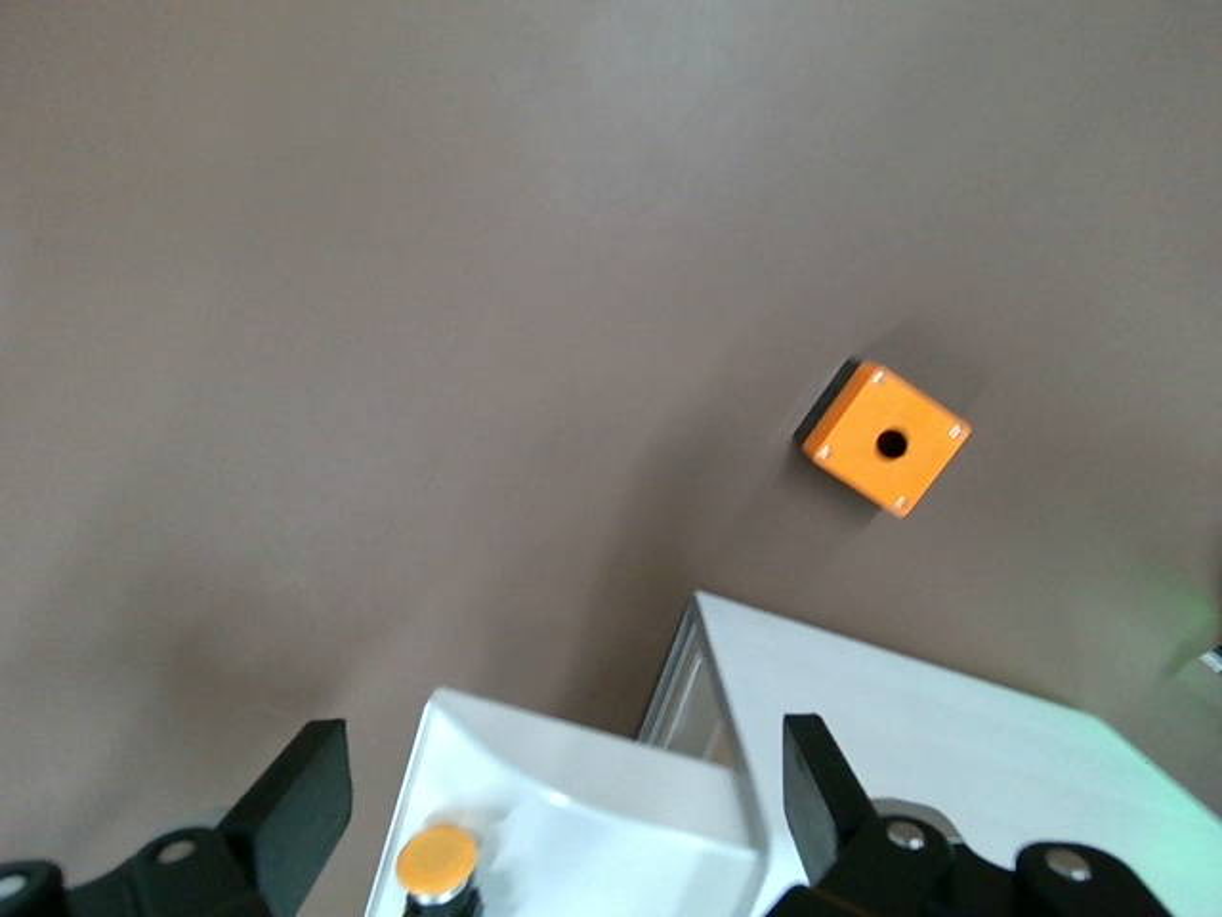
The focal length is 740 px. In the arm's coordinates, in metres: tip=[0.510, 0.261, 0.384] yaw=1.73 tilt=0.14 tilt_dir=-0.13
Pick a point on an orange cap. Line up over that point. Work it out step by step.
Orange cap: at (438, 856)
Going straight down, the gripper lands at: (616, 410)
Offset right in the picture ≈ -0.080 m
Offset up in the picture ≈ -0.172 m
Picture right, in the arm's axes = (cos(yaw), sin(yaw)) = (cos(1.73), sin(1.73)) = (-0.159, 0.987)
Picture up, in the arm's axes = (-sin(yaw), cos(yaw)) = (-0.987, -0.159)
Move = offset right × picture right + offset up × picture up = -0.080 × (-0.159, 0.987) + (-0.172) × (-0.987, -0.159) = (0.182, -0.052) m
Target = tip + move = (0.510, 0.261) + (0.182, -0.052) = (0.692, 0.209) m
Length of the move = √(0.182² + (-0.052)²) = 0.189 m
Lined up before the move (within 0.02 m)? 0.189 ≥ 0.02, so no
